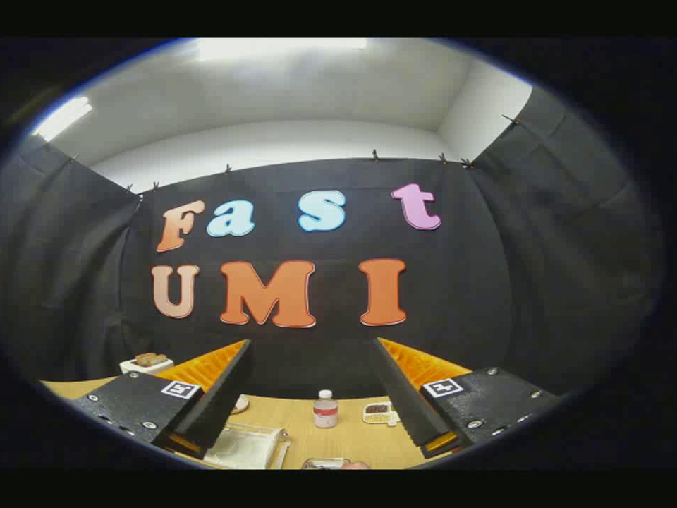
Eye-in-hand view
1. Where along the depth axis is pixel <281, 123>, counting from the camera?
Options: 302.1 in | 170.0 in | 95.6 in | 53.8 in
53.8 in
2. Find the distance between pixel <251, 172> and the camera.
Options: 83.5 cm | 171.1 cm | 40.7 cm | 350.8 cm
83.5 cm
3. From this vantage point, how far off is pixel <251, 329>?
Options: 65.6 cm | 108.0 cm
65.6 cm
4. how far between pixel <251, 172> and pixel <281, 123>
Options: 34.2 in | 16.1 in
34.2 in
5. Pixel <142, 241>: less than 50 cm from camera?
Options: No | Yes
No
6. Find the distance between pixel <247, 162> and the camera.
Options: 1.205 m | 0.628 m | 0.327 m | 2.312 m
1.205 m
